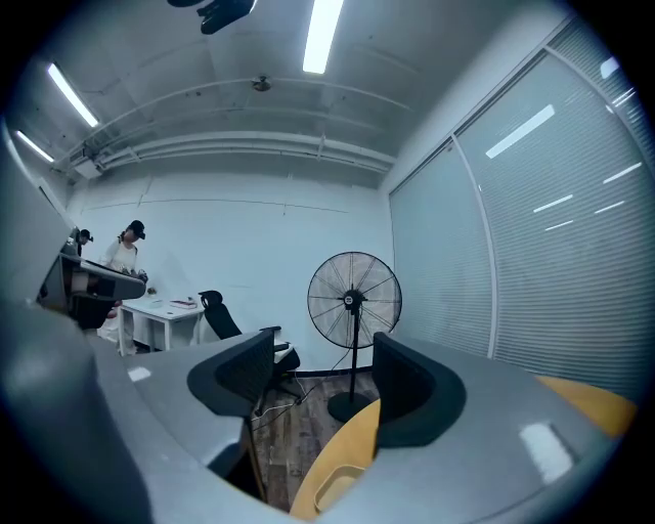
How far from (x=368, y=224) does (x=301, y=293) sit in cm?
121.5

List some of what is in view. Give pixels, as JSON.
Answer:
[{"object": "container", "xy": [337, 489]}]

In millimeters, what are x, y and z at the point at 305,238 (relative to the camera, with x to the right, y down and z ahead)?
(-252, -251, 1798)

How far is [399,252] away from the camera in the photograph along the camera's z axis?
1605 millimetres

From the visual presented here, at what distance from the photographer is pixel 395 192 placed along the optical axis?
5.571 feet

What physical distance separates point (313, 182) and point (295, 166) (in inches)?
14.51

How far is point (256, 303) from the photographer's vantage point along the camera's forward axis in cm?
157.7

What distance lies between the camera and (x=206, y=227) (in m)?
1.576

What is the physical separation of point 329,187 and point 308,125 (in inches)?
40.07

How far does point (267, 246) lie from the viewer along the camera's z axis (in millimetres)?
1701

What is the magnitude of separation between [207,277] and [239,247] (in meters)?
0.522

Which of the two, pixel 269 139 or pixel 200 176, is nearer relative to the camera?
pixel 269 139

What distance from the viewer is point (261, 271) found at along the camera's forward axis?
64.69 inches

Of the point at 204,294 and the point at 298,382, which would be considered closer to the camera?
the point at 204,294

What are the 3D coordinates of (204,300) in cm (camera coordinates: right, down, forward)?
(-103.2, 33.7, 108.7)

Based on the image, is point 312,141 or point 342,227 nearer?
point 312,141

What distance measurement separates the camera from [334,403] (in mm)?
1073

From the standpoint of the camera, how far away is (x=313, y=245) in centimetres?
180.2
